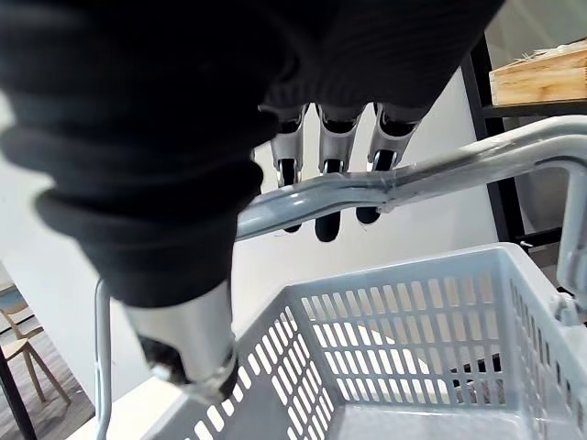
what is distance of the point at (463, 287) to the camera
Reply in plain English. 27.1 centimetres.
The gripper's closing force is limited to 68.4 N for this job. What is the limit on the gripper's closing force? The gripper's closing force is limited to 68.4 N.
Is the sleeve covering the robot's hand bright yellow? No, the covering on the robot's hand is black.
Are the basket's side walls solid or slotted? Slotted
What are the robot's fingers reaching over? The basket's grey handle
depth from camera for the point at (71, 89)
Reply in plain English. Close to 4.2 centimetres.
am i right that the point at (379, 273) is further from camera than the grey handle at (431, 175) yes
If you measured straight from the point at (466, 153) to the grey handle at (431, 175) with a ruler, what would you get? Reply in plain English. 1.5 centimetres or so.
